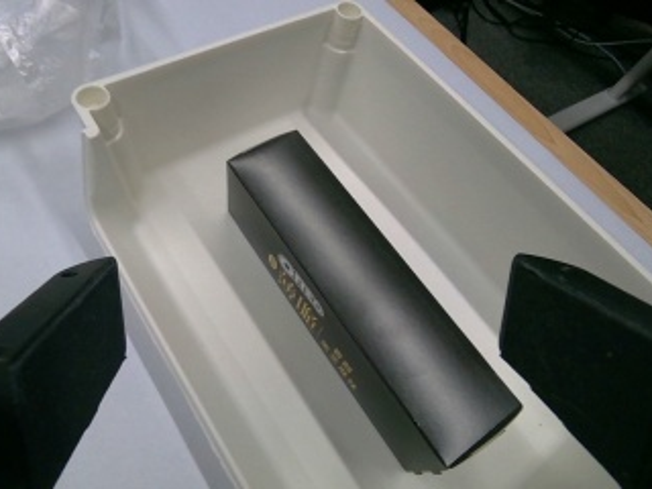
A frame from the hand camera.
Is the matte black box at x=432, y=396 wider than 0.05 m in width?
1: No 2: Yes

2

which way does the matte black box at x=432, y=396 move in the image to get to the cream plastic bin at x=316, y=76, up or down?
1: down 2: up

2

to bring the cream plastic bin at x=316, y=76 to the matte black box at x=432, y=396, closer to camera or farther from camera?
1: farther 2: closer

2

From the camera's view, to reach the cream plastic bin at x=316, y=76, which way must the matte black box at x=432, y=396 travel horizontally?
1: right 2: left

2

